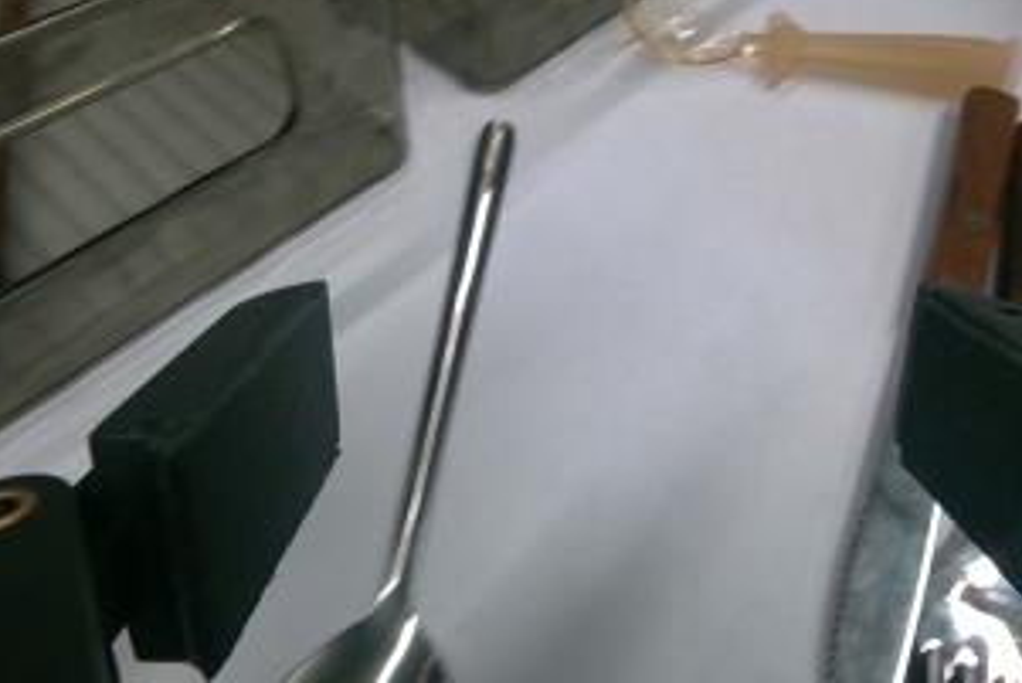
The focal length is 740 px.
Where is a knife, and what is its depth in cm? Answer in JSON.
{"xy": [898, 521], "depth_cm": 15.0}
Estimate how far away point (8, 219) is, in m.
0.186
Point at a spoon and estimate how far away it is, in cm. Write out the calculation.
Location: (921, 62)
Edge pixels: (627, 23), (1013, 80)
Size in pixels = sqrt((1013 - 627)^2 + (80 - 23)^2) = 390 px
Physical size: about 12.5 cm
Depth = focal length * physical size / size in pixels = 740 * 12.5 / 390 = 23.7 cm
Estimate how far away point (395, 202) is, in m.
0.201
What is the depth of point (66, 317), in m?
0.150
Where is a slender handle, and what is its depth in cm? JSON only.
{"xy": [497, 137], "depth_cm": 21.8}
